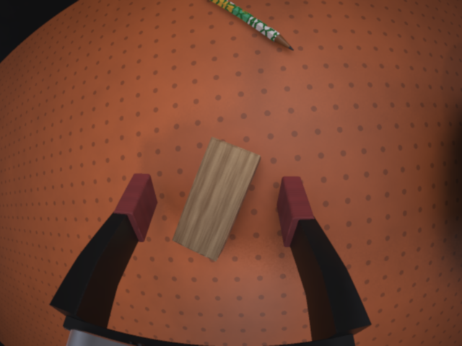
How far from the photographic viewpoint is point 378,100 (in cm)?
13.3

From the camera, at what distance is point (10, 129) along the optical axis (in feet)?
0.64

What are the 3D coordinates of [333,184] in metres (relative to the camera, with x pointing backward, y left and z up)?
(-0.138, -0.067, -0.008)

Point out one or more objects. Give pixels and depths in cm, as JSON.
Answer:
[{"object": "block", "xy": [215, 198], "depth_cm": 12.4}, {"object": "pencil", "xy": [253, 22], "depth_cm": 13.9}]

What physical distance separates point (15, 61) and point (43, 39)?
0.253ft

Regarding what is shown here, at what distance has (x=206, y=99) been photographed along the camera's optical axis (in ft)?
0.50

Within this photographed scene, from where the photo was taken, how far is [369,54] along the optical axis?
13.3 centimetres

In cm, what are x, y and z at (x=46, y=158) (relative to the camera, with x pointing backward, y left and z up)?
(-17.7, 19.1, 1.5)

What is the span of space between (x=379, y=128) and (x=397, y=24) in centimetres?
10.8

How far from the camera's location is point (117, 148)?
0.16m

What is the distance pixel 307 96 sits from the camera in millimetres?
141

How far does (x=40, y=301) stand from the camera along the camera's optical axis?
0.18 metres

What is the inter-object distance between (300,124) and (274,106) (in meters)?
0.02

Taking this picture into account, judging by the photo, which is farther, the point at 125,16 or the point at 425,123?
the point at 125,16

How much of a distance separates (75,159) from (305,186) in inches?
7.63

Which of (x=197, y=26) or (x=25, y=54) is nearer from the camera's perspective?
(x=197, y=26)

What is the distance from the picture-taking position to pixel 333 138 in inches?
5.44
